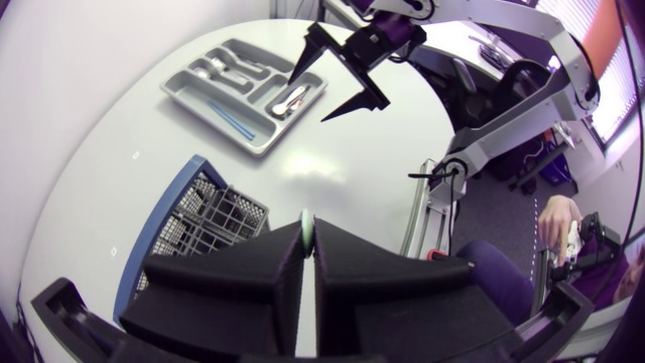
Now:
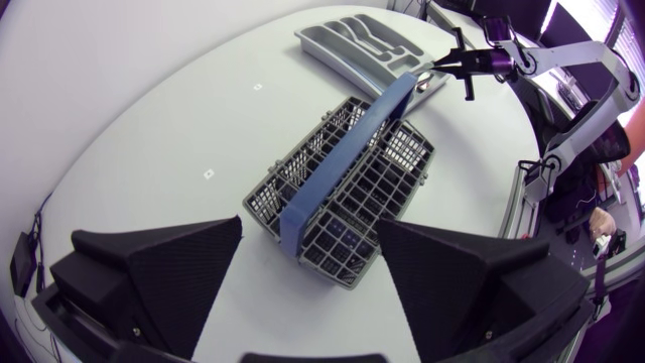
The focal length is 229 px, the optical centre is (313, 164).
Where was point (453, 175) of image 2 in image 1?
[330, 205]
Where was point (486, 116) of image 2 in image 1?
[377, 116]
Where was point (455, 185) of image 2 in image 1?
[333, 214]
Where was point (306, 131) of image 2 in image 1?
hidden
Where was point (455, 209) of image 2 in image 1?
hidden
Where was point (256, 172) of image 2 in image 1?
hidden
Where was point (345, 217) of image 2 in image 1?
hidden
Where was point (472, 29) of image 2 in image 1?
hidden
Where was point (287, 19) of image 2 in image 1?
[164, 64]
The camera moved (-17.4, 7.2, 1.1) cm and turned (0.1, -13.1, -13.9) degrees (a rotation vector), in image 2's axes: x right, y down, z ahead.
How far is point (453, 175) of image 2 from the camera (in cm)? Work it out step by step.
In image 1: (330, 205)
Lens distortion: too large to triangulate
Depth by eye ≈ 40.0 cm
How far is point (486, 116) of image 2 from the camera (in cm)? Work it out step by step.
In image 1: (377, 116)
Lens distortion: too large to triangulate
Depth by eye ≈ 49.5 cm
